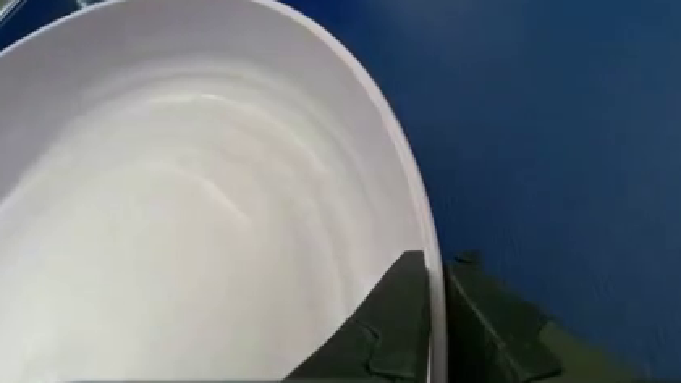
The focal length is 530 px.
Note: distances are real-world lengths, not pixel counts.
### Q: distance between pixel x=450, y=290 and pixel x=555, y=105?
9.3 cm

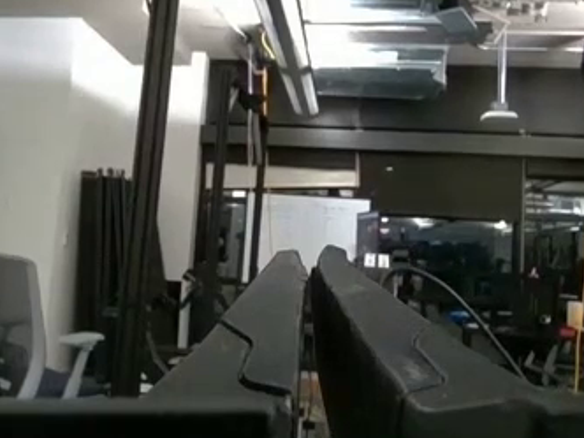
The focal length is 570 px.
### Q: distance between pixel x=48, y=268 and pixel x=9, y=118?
106.6 cm

